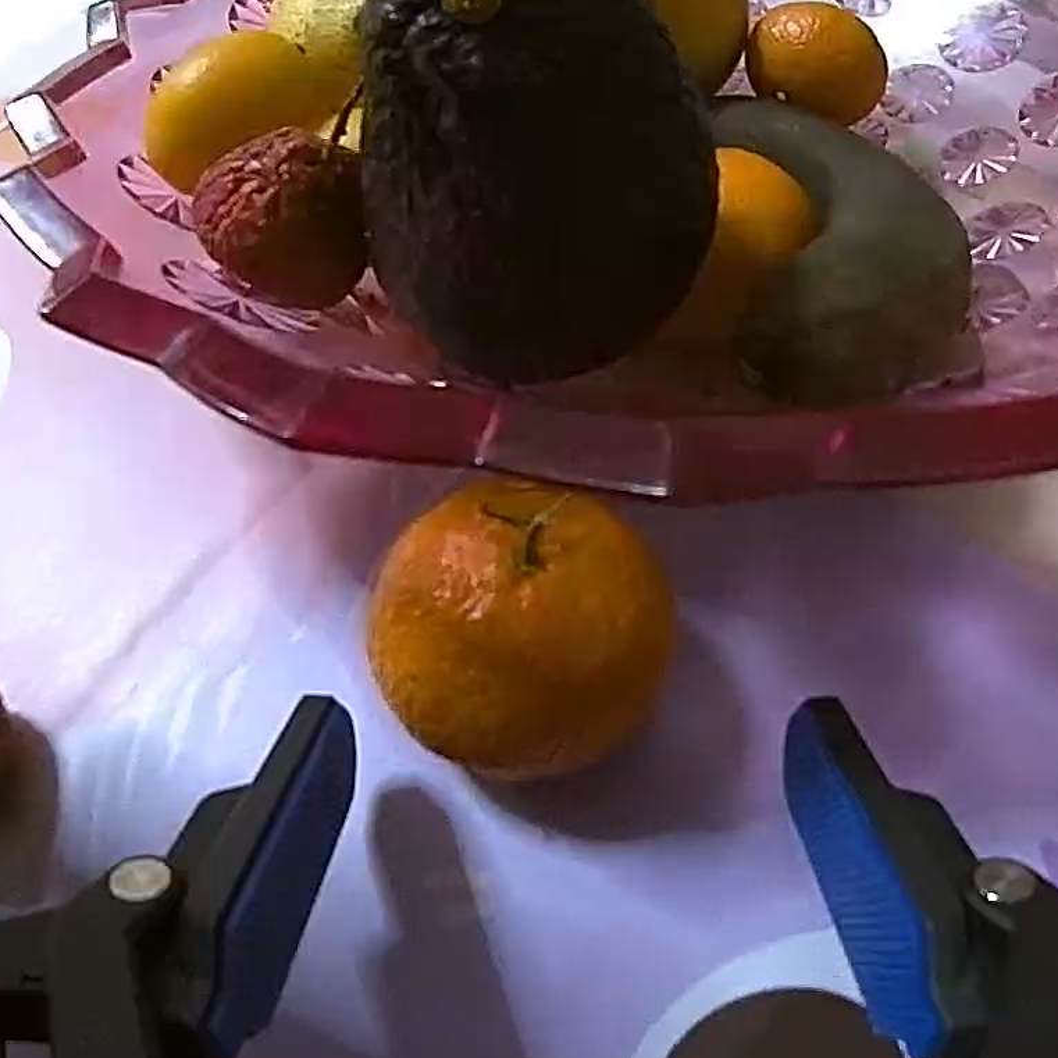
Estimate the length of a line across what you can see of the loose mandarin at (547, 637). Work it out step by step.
Actual size ≈ 4.4 cm
Opposite edges: (367, 604), (671, 661)
Size in pixels = √((671 − 367)² + (661 − 604)²) = 309 px
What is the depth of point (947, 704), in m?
0.14
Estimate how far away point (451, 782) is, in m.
0.13
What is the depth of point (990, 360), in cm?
13.2
